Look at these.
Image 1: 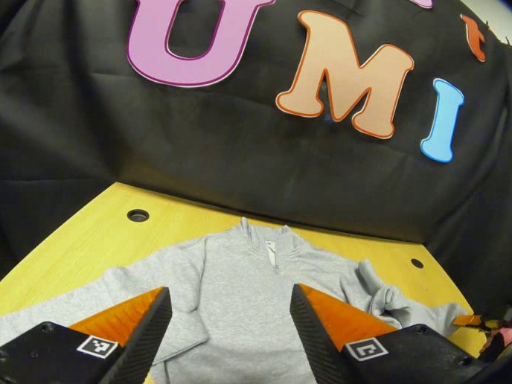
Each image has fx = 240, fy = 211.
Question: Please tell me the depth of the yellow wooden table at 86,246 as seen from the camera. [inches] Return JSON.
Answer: {"result_in": 14.4}

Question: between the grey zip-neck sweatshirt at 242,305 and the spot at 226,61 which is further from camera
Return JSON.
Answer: {"result": "spot at 226,61"}

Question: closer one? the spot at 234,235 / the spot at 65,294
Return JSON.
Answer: {"result": "spot at 65,294"}

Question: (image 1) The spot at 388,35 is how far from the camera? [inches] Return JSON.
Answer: {"result_in": 15.4}

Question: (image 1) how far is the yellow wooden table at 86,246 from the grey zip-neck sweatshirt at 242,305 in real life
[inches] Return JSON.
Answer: {"result_in": 12.6}

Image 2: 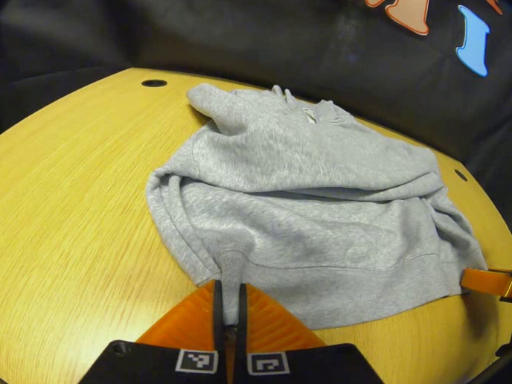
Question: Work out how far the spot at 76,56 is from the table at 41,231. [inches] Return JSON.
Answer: {"result_in": 21.9}

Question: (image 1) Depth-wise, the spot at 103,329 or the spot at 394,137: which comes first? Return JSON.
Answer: {"result": "spot at 103,329"}

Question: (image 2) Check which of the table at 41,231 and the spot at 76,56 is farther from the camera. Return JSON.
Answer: {"result": "spot at 76,56"}

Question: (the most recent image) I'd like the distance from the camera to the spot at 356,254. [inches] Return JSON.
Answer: {"result_in": 6.9}

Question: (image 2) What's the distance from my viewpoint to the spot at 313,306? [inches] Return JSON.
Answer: {"result_in": 5.7}

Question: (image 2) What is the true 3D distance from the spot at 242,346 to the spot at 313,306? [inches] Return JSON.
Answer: {"result_in": 3.2}

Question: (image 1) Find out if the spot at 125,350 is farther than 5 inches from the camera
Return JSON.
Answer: {"result": false}

